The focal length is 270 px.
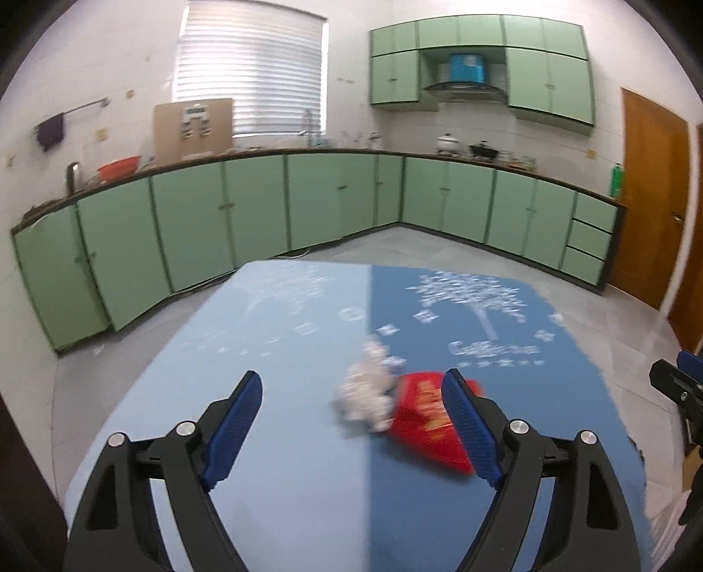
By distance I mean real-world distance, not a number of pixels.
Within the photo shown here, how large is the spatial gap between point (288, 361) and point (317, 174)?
5.721ft

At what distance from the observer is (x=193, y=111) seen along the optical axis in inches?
43.74

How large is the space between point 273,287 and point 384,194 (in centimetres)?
217.7

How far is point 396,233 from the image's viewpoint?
2470 millimetres

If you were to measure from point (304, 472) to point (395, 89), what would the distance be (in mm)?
3054

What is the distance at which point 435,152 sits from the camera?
2.563 meters

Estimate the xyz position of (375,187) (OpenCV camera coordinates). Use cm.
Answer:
(21.0, -98.8, 223.3)

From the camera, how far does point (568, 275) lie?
166.0 cm

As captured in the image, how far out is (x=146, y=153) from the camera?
1.090 m

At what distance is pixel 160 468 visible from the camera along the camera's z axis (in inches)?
2.08

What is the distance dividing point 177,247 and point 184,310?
1.155 feet

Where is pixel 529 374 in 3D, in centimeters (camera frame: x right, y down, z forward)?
(21.2, 8.9, 26.2)

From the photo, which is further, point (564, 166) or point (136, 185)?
point (564, 166)

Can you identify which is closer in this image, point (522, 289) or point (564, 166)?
point (522, 289)

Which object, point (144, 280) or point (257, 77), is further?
point (257, 77)

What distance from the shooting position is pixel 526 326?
34.3 centimetres

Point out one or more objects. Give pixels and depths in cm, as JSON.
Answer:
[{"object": "tabletop", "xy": [281, 440], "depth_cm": 20.2}, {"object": "crumpled white tissue", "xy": [365, 392], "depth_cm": 21.4}]

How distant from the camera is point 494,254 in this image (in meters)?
2.087
